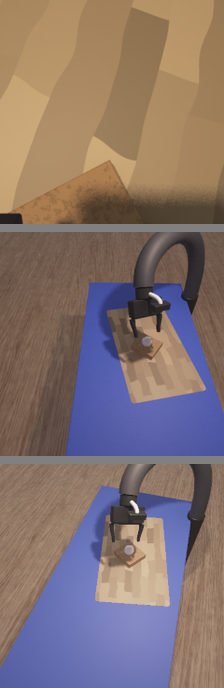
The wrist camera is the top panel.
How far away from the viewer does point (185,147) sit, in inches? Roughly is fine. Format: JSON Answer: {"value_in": 10}
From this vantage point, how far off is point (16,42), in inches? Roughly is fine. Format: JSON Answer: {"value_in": 10}
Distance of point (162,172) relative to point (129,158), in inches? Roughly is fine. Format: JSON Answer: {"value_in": 1}
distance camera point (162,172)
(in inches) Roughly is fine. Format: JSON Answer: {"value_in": 10}
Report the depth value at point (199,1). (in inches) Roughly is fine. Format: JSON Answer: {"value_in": 11}
